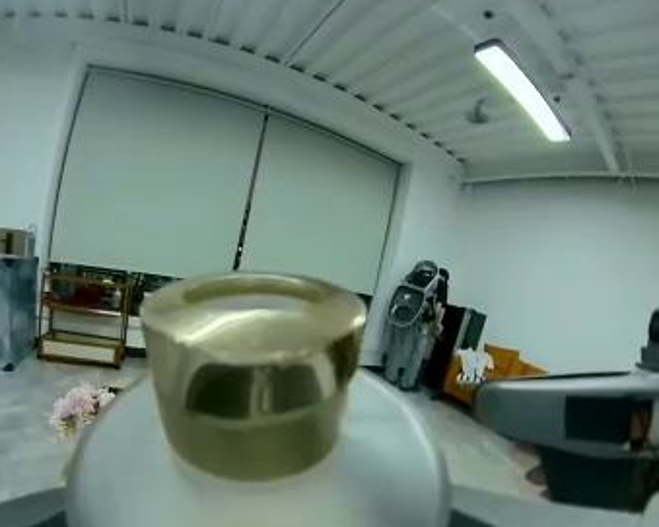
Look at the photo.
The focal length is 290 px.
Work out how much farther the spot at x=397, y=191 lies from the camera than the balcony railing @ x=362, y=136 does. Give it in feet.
Not visible.
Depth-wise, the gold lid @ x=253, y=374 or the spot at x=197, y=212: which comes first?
gold lid @ x=253, y=374
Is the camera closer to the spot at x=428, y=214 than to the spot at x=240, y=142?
No.
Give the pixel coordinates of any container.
x=257, y=491
